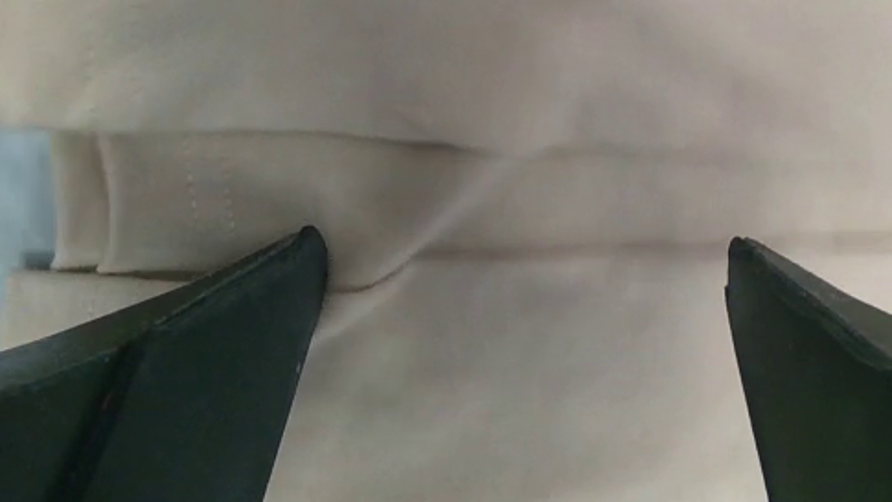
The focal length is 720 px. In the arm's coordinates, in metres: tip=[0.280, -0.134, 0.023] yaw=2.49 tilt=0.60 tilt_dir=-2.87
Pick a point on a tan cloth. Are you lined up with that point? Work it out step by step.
Tan cloth: at (543, 8)
Where the gripper would land if lowered vertically: (495, 217)
Offset right in the image ≈ 0.011 m
Offset up in the image ≈ 0.046 m
Image right, in the arm's axes = (cos(yaw), sin(yaw)) = (cos(2.49), sin(2.49)) = (-0.795, 0.606)
Image up, in the arm's axes = (-sin(yaw), cos(yaw)) = (-0.606, -0.795)
Move = offset right × image right + offset up × image up = 0.011 × (-0.795, 0.606) + 0.046 × (-0.606, -0.795) = (-0.037, -0.030) m
Target = tip + move = (0.280, -0.134) + (-0.037, -0.030) = (0.243, -0.164) m
Length of the move = √((-0.037)² + (-0.030)²) = 0.048 m
Lined up (within 0.02 m)? 0.048 ≥ 0.02, so no
